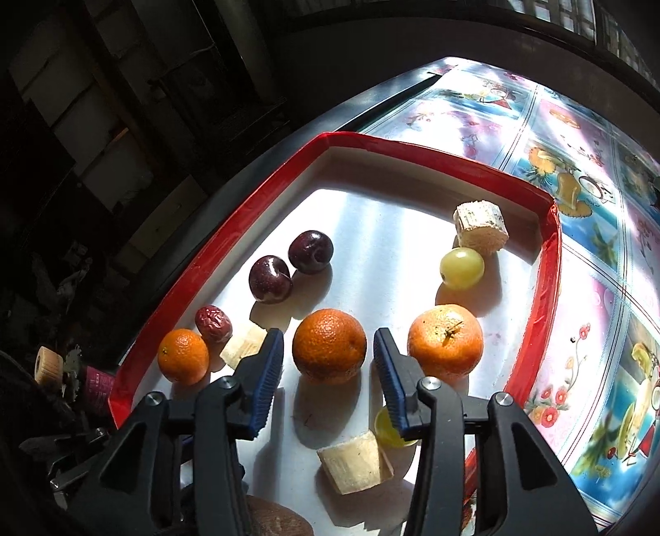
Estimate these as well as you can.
Q: Quick one: the point at (142, 162) nearer the lens than the point at (165, 375)?
A: no
Q: Give me the range from the camera to the mandarin located at (329, 345).
A: Estimated at 10.5 cm.
Q: How much distance separates the camera from the point at (140, 158)?
A: That's 124.5 cm.
Q: Measure how far the grape located at (462, 267) and the point at (353, 400) are from each other.
A: It's about 8.8 cm.
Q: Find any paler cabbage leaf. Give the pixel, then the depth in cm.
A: I'd need a view that shows the paler cabbage leaf, and this one doesn't.
Q: is there a pale chunk here
A: yes
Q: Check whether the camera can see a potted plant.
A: no
